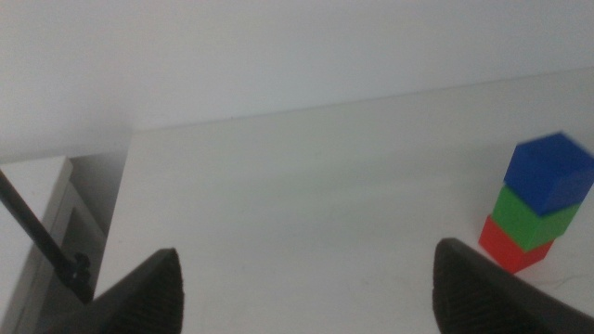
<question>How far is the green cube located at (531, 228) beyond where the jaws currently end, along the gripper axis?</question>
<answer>248 mm.</answer>
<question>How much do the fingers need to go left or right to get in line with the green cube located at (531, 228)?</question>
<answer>Right: 216 mm.</answer>
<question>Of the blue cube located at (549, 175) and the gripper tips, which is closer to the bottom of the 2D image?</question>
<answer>The gripper tips.</answer>
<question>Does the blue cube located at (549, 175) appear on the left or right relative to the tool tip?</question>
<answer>Right.</answer>
